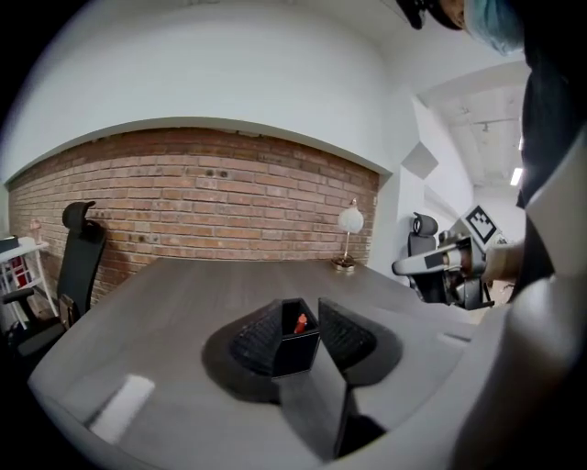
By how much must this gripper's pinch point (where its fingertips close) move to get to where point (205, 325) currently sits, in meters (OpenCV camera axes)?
(-0.227, 0.172, 0.154)

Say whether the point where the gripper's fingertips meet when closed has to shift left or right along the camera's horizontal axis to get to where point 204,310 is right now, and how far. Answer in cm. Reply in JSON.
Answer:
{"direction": "left", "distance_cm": 26.1}

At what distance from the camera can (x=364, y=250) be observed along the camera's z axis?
1004 millimetres

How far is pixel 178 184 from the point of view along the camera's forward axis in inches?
21.30

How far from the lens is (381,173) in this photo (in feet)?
2.947

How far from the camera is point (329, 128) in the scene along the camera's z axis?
2.030 feet

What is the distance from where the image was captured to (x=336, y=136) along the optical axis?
2.092 feet

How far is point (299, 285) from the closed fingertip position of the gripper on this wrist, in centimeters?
45.0

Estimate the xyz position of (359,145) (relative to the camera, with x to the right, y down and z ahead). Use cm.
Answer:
(38.1, -52.1, 69.7)

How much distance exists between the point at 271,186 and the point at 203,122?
1.526ft

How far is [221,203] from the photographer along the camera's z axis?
2.081 ft

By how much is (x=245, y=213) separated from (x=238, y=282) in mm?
350

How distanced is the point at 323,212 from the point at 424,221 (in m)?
0.698

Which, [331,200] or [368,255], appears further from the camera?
[368,255]

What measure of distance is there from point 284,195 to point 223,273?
1.630 ft

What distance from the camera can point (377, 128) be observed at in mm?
729

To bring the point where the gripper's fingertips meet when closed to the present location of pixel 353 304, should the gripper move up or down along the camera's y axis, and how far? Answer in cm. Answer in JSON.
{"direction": "down", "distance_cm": 19.2}

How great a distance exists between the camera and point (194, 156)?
54.6 cm

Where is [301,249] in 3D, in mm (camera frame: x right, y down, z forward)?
(33, 97, 820)

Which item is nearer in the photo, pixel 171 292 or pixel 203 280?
pixel 171 292

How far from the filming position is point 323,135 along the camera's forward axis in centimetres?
61.4

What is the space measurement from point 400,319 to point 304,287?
355 millimetres

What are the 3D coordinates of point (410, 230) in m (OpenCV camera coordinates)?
(0.877, -0.016, 0.881)

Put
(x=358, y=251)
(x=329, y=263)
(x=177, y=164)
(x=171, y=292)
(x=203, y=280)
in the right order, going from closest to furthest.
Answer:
(x=171, y=292)
(x=203, y=280)
(x=177, y=164)
(x=329, y=263)
(x=358, y=251)

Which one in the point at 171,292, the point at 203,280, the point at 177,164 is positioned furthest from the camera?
the point at 177,164

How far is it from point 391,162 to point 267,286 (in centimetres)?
110.2

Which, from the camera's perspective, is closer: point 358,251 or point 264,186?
point 264,186
